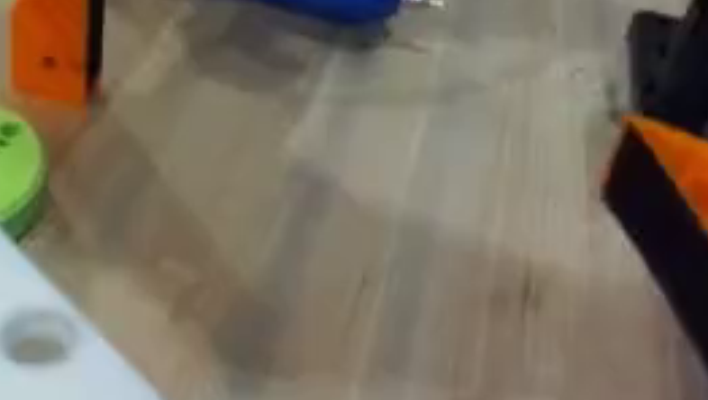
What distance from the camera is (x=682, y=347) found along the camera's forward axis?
1.363ft

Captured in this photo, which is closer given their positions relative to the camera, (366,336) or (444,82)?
(366,336)

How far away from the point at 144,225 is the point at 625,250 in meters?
0.205

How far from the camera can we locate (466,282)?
417mm

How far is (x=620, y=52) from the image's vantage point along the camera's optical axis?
1.912 ft

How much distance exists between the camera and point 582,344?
405mm

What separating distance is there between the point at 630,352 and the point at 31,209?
0.236 metres

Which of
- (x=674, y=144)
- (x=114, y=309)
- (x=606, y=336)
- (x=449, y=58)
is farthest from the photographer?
(x=449, y=58)

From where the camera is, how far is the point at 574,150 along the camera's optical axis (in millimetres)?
503

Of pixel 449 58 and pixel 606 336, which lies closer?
pixel 606 336

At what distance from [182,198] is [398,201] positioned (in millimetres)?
96

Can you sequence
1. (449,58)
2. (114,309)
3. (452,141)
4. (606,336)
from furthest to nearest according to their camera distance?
(449,58)
(452,141)
(606,336)
(114,309)

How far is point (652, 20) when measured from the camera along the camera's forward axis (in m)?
0.600

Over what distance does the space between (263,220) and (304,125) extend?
0.072 meters

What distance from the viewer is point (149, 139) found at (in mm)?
443

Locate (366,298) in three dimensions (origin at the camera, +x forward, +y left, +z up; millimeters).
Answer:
(398, -4, -38)

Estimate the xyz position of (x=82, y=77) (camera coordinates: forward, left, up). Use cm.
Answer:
(44.1, 12.5, 5.6)

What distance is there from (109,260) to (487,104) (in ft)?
0.737

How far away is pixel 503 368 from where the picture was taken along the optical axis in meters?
0.387

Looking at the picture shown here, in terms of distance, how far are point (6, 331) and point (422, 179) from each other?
13.43 inches

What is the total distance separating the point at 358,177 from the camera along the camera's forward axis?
1.489 feet

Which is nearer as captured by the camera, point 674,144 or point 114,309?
point 674,144

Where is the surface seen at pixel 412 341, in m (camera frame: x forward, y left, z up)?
(0.387, -0.020, -0.052)
